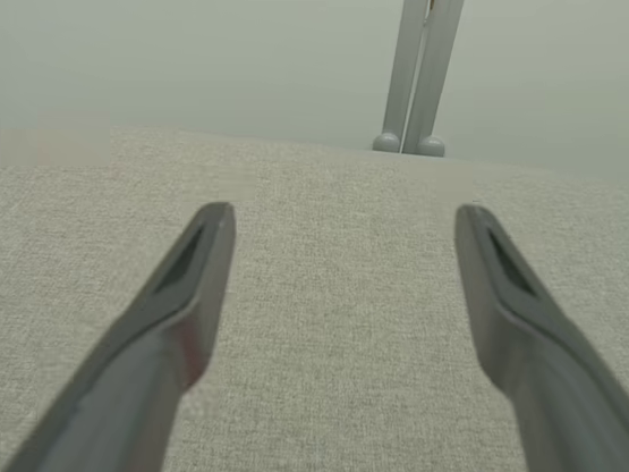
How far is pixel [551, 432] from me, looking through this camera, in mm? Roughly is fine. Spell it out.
seventy millimetres
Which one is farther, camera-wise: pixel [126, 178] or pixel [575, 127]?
pixel [575, 127]
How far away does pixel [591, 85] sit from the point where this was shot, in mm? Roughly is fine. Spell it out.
seven hundred sixty-eight millimetres
